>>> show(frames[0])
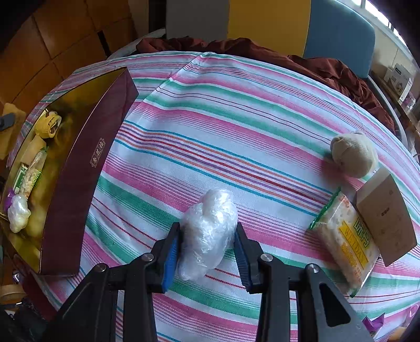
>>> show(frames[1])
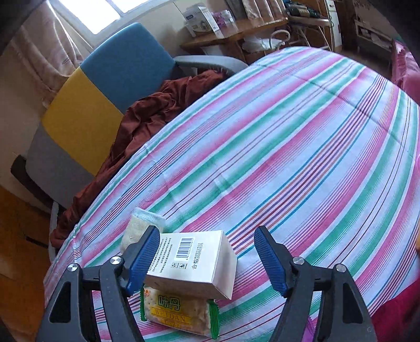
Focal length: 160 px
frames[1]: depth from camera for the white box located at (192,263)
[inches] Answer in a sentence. The white box located at (192,263) is at a depth of 4.6 in.
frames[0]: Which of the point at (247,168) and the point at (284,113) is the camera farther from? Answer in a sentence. Seen from the camera, of the point at (247,168) and the point at (284,113) the further one is the point at (284,113).
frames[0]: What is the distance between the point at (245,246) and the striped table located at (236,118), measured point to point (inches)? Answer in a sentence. The real-world distance between the point at (245,246) and the striped table located at (236,118) is approximately 5.7 in.
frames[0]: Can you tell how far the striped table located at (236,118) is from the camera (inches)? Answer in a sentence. The depth of the striped table located at (236,118) is 7.0 in.
